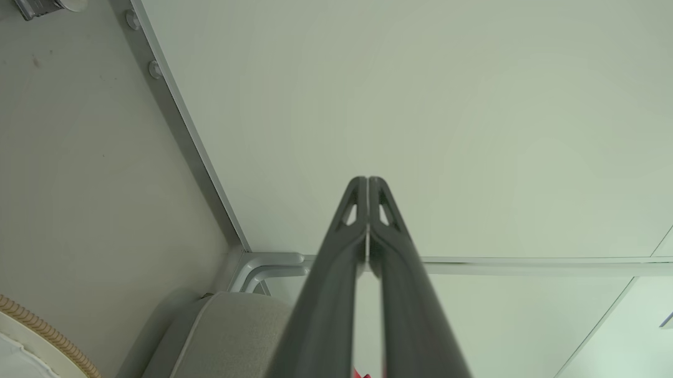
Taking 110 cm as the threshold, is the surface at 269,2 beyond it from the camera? No.
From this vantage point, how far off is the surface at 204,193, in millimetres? 856 mm.
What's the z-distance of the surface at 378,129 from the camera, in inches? 24.5 in.
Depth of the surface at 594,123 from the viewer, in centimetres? 54.4 cm.
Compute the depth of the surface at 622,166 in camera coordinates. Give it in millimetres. 596 mm.
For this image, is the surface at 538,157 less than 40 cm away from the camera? No.
